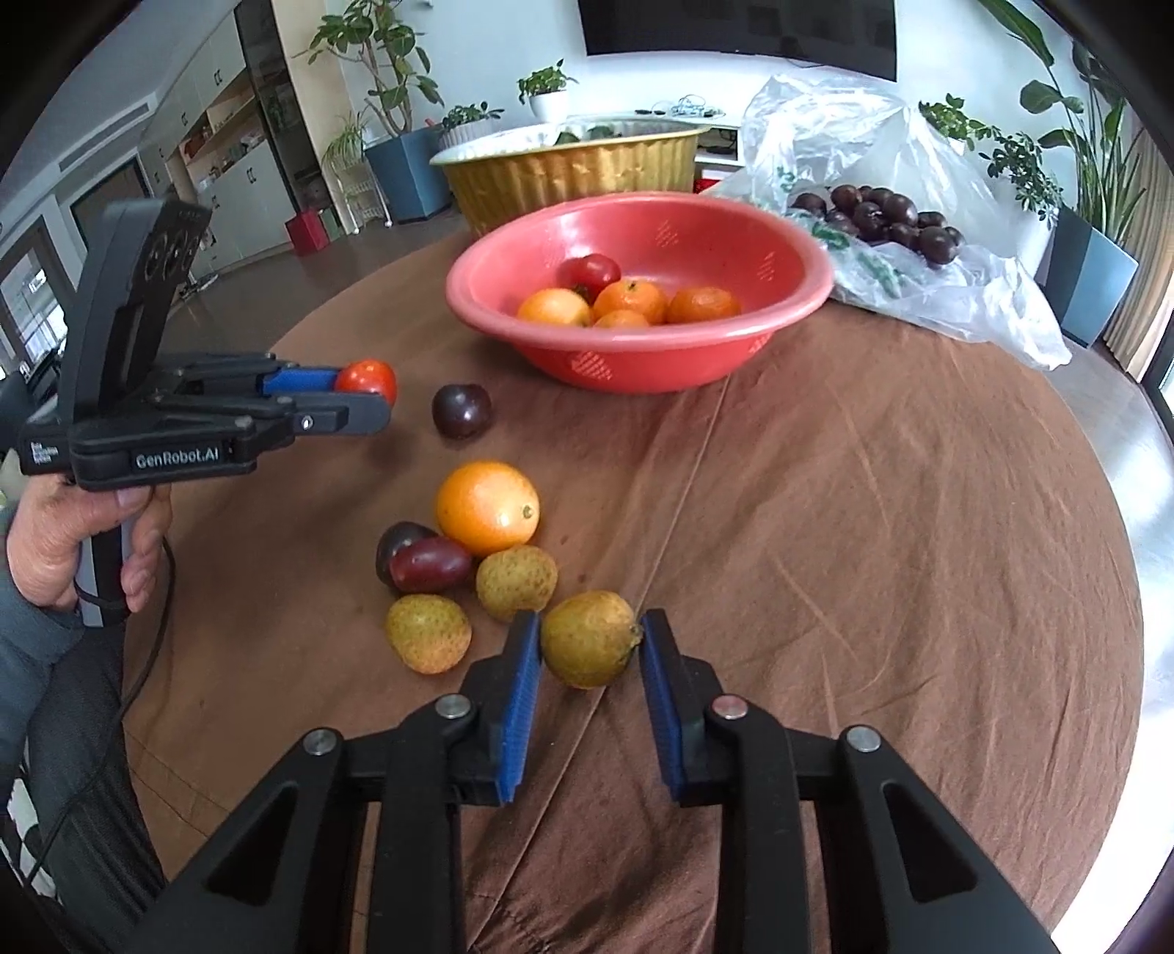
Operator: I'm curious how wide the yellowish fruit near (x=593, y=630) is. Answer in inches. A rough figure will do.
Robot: 1
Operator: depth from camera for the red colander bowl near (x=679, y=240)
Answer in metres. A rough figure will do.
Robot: 0.26
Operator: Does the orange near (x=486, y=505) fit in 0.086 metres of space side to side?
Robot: yes
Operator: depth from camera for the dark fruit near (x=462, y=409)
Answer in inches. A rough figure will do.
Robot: 8
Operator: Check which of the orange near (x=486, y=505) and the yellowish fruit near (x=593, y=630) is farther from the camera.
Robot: orange
